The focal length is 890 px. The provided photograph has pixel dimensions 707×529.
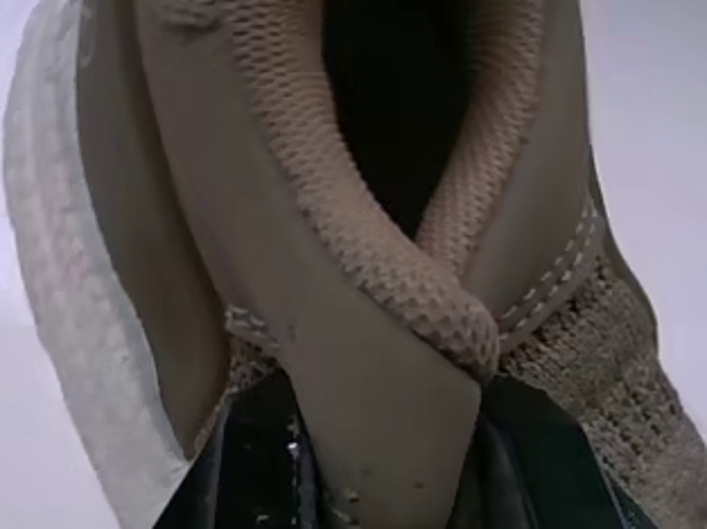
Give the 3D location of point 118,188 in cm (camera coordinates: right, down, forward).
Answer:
(-2.8, -0.9, 10.6)

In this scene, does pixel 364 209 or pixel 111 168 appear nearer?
pixel 364 209

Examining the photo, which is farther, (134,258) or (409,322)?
(134,258)

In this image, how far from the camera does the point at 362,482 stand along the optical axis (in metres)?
0.077

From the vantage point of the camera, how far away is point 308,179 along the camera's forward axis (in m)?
0.076

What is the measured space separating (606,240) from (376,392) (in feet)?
0.137

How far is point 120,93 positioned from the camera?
9.7cm

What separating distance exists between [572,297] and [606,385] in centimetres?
1.5

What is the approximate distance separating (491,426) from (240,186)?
30 mm

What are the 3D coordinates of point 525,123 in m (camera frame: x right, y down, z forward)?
(0.016, -0.013, 0.087)

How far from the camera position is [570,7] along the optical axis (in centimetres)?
9.3

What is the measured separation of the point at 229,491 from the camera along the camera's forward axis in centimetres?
6.9

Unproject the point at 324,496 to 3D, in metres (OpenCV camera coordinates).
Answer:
(-0.003, 0.020, 0.078)

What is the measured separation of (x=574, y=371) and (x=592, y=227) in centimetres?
1.6

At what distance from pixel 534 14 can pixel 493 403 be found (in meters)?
0.038

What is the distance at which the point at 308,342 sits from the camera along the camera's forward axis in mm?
75

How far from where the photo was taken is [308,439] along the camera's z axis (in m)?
0.076

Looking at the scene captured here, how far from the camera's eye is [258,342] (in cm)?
8.2

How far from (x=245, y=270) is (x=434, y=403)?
20 mm

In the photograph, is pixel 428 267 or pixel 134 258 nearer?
pixel 428 267

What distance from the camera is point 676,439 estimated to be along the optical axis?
0.115 m
